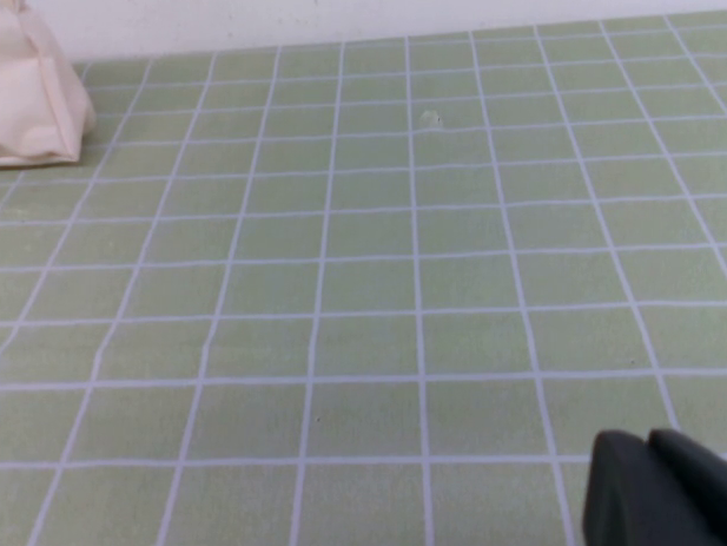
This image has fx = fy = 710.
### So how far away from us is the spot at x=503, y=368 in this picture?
~259 mm

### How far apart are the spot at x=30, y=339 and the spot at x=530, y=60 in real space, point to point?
~310 mm

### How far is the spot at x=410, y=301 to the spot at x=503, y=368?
~47 mm

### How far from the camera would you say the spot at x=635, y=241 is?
~306 mm

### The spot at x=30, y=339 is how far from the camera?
~276 mm

